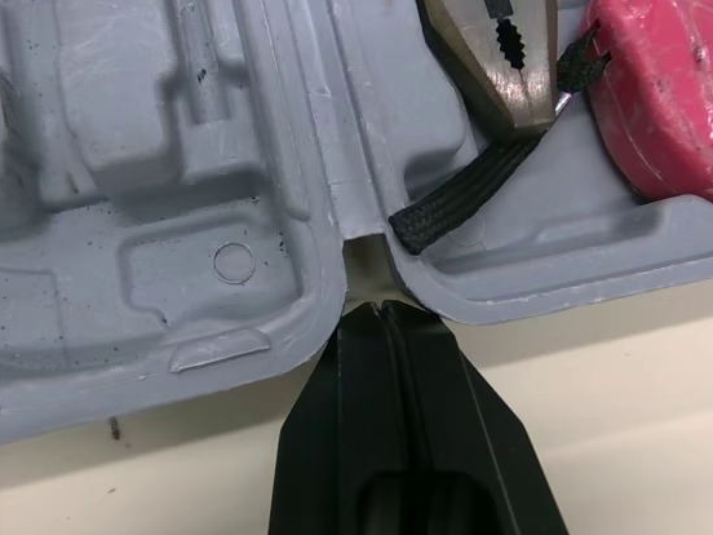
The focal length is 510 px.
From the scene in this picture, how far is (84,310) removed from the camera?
0.320ft

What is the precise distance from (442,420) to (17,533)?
0.096 meters

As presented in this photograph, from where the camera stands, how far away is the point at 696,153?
97 mm

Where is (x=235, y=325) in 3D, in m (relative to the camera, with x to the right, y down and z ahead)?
(-0.020, 0.009, 0.082)

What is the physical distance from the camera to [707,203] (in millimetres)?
97

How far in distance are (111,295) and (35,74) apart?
0.151ft

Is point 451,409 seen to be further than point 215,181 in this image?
No

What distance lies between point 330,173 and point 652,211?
63 millimetres

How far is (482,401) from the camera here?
0.220 ft

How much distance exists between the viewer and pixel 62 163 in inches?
3.83

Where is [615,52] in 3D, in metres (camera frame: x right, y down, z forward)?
(0.053, -0.044, 0.104)

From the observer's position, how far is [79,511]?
4.04 inches

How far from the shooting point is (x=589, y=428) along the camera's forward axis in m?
0.110

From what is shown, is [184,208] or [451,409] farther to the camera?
[184,208]

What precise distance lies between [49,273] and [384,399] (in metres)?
0.074

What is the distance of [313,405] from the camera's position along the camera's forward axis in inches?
2.66

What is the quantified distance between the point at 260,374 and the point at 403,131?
49 mm

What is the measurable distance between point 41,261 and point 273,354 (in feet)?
0.179

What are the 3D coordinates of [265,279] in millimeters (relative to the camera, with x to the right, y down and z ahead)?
(-18, 2, 101)

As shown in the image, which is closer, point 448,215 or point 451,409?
point 451,409

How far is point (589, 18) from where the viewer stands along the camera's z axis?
108mm
